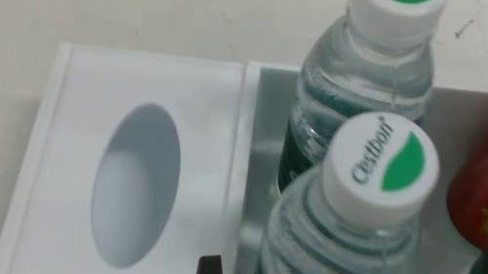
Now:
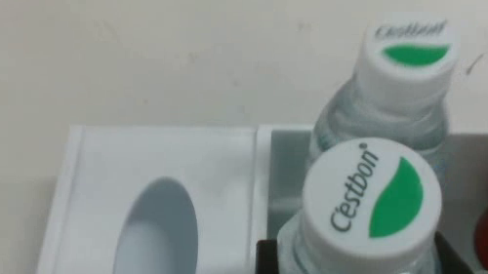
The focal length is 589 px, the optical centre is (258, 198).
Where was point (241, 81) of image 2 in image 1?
[234, 20]
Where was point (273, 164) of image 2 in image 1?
[259, 103]
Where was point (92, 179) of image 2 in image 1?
[77, 99]
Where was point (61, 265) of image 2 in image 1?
[41, 180]
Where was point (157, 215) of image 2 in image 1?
[140, 141]
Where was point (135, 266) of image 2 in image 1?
[114, 189]
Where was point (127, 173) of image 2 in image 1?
[113, 96]
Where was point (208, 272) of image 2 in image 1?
[186, 200]
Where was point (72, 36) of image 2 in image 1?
out of view
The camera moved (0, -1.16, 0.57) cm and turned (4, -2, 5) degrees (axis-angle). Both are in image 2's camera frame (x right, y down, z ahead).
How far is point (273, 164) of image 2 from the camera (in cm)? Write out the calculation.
Same point in image 1: (259, 103)
Lens distortion: small
Without the rotation = (259, 103) rotated by (-4, 2, -5) degrees = (273, 144)
Parallax in y = 144 - 164 = -20 px
Pixels from centre = 144 - 198 = -54 px
Depth = (focal length * move down - pixels from centre * move ahead) / parallax = (589 * (-1.16) - (-54) * 0.57) / (-20) = (-683.24 - (-30.78)) / (-20) = -652.46 / (-20) = 32.6 cm
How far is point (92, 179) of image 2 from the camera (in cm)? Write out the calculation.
Same point in image 1: (77, 99)
Lens distortion: small
Without the rotation = (77, 99) rotated by (-4, 2, -5) degrees = (95, 157)
Parallax in y = 157 - 179 = -22 px
Pixels from centre = 157 - 198 = -41 px
Depth = (focal length * move down - pixels from centre * move ahead) / parallax = (589 * (-1.16) - (-41) * 0.57) / (-22) = (-683.24 - (-23.37)) / (-22) = -659.87 / (-22) = 30.0 cm
